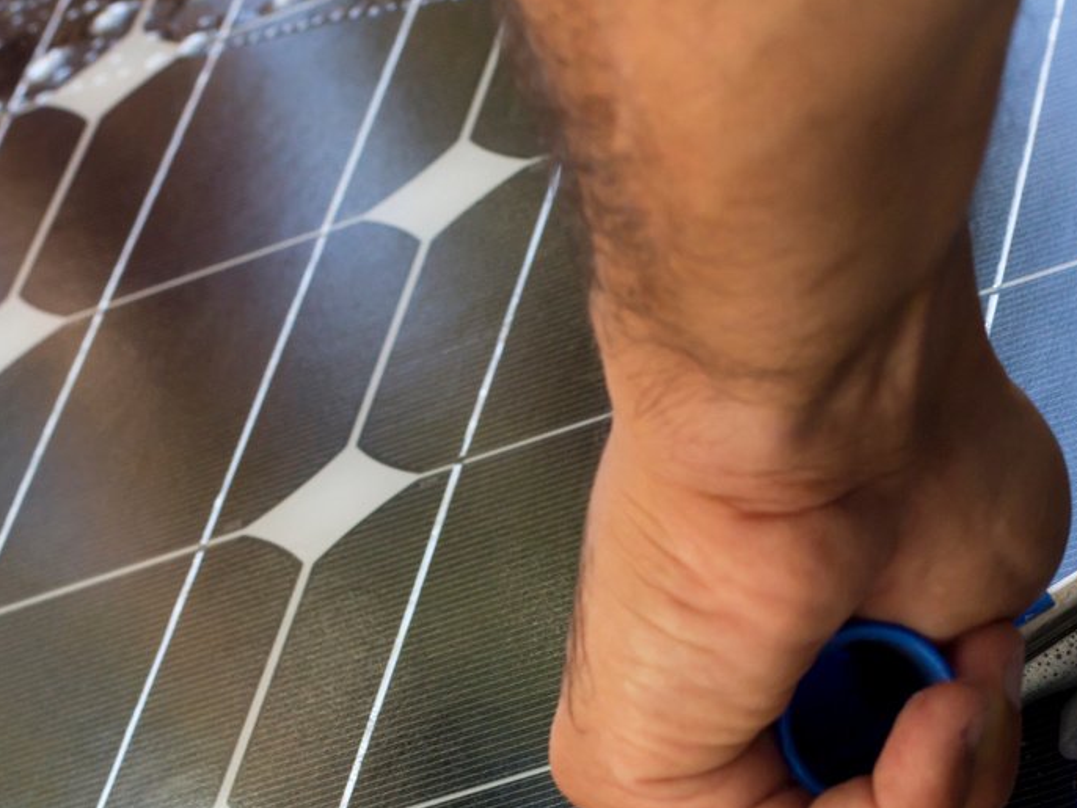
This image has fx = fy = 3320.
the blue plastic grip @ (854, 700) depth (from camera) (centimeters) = 56
